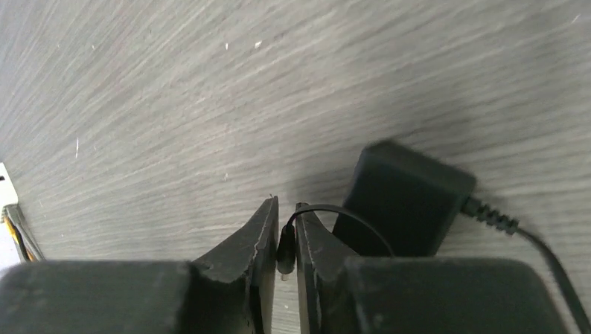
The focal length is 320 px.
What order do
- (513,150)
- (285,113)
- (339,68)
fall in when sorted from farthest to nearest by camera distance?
(285,113), (339,68), (513,150)

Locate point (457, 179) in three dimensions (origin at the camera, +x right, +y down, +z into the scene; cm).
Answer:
(5.3, 0.4, 10.5)

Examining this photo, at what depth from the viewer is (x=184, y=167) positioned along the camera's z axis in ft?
0.691

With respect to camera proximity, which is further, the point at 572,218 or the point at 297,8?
the point at 297,8

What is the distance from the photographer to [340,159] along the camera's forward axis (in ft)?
0.463

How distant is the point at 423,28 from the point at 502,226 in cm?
7.2

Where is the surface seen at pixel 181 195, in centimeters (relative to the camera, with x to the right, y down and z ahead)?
(-7.8, 1.9, 22.0)

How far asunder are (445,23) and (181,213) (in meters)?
0.193

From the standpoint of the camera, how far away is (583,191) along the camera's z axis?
9.5cm

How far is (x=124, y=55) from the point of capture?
0.226m

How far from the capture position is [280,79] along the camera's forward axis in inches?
5.94

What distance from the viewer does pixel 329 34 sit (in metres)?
0.132

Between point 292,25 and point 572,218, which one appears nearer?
point 572,218

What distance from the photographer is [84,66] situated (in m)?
0.267

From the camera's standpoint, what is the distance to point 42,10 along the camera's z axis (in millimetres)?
293

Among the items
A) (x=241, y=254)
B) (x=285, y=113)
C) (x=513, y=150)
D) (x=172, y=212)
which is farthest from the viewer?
(x=172, y=212)

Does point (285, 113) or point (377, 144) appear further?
point (285, 113)

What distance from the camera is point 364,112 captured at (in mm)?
130

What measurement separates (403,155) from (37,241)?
57.9 centimetres

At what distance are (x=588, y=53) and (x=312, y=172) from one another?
10.1 centimetres

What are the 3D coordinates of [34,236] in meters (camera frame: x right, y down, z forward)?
(-0.401, 0.106, 0.482)

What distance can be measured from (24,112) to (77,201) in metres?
0.148

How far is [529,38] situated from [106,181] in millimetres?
313
